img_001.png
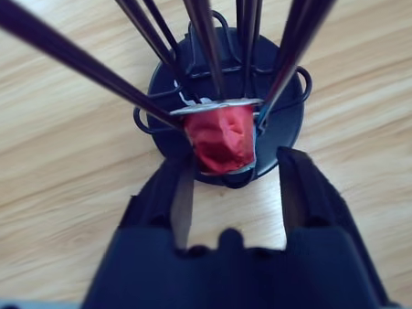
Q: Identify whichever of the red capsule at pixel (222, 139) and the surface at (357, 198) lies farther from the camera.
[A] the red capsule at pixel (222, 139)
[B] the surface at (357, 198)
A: [B]
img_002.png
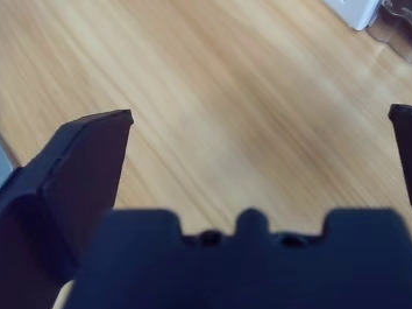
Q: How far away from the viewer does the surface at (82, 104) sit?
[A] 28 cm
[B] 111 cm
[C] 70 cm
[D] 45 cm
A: [A]
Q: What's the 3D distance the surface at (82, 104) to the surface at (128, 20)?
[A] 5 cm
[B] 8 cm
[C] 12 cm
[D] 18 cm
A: [B]
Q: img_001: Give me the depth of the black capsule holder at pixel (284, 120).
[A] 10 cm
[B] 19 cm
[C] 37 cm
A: [B]
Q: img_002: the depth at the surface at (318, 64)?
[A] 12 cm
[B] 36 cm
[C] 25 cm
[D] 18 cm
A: [C]
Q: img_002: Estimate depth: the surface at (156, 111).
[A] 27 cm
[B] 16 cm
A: [A]
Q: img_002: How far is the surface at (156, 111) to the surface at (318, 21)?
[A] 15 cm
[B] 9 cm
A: [A]
